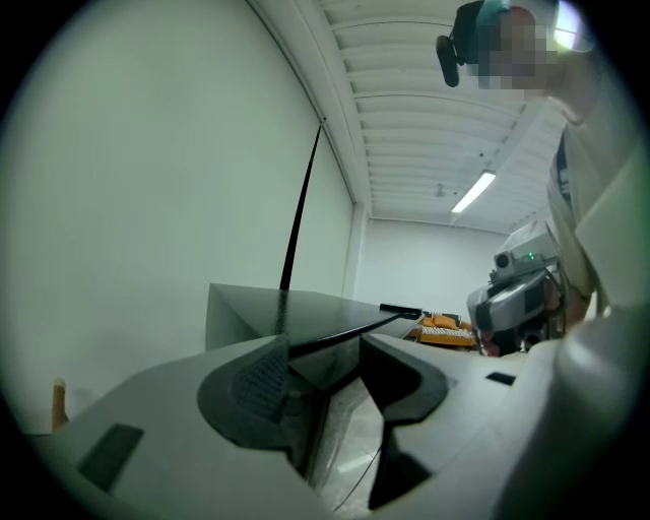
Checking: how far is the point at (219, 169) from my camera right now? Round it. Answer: approximately 20 inches
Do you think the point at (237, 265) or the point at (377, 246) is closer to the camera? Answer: the point at (237, 265)
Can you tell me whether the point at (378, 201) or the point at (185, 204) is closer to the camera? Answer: the point at (185, 204)
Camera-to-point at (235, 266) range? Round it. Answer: approximately 26 inches
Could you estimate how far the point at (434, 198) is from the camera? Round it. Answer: approximately 103 inches
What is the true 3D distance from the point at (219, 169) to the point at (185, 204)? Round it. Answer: approximately 8 inches
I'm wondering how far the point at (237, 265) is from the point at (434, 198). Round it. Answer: approximately 141 inches
